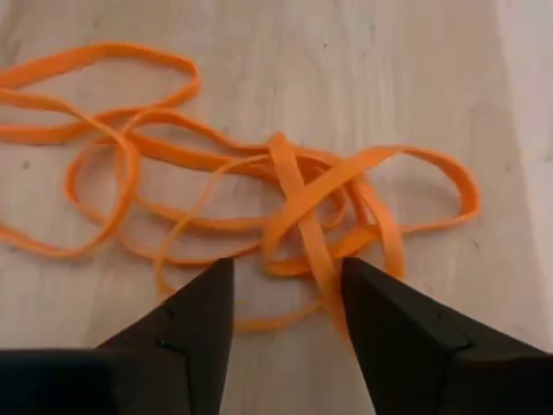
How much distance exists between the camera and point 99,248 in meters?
0.107

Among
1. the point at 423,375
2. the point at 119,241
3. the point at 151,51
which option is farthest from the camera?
the point at 151,51

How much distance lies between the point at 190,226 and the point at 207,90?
0.051 meters

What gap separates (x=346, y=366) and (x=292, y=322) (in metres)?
0.020

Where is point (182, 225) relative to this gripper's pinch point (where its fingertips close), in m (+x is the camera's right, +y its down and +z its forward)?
(-0.031, -0.014, 0.002)

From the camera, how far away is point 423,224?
4.97 inches

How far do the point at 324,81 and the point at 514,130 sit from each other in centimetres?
7.4

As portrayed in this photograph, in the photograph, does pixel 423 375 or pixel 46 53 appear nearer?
pixel 423 375

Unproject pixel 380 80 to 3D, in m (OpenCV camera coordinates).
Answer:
(0.039, -0.048, 0.144)

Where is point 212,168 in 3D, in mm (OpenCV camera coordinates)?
(-21, -13, 120)

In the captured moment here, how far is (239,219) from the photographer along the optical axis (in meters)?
0.116

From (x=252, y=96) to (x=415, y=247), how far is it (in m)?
0.076

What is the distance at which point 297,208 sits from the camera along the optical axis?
10.8cm

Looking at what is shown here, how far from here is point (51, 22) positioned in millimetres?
131

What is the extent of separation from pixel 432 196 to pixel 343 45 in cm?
6.8

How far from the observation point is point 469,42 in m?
0.158

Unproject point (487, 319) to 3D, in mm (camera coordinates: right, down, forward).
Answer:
(65, 35, 118)

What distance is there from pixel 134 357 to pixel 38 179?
0.098 m

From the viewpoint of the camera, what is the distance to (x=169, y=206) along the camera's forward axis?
115 millimetres

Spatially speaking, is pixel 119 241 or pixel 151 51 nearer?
pixel 119 241

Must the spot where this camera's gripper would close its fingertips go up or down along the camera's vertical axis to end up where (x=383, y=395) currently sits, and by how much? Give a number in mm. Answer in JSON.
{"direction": "down", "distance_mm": 21}

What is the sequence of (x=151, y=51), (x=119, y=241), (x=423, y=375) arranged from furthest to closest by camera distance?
(x=151, y=51) > (x=119, y=241) > (x=423, y=375)

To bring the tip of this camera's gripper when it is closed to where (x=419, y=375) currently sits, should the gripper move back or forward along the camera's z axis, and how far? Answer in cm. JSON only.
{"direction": "back", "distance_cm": 4.3}

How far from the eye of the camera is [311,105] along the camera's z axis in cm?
13.6

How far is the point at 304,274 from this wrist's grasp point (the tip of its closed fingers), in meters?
0.007

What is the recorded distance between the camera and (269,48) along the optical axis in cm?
14.1
